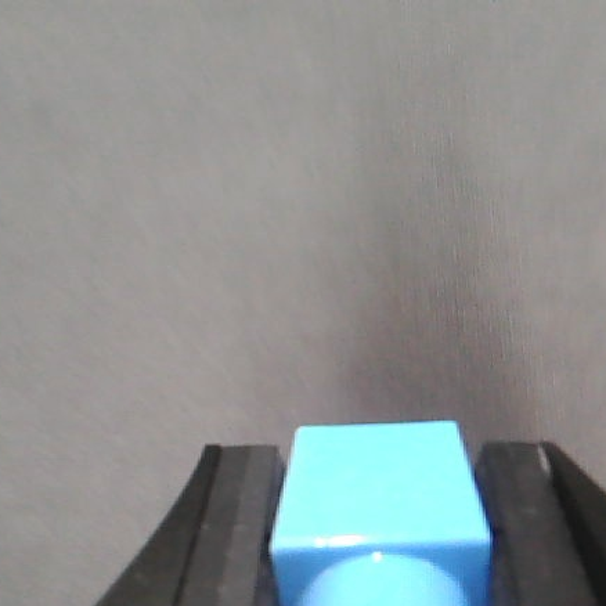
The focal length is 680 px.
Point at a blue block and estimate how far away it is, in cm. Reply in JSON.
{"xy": [382, 538], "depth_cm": 8.7}
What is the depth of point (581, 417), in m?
0.319
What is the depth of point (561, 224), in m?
0.349
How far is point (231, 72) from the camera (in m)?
0.393
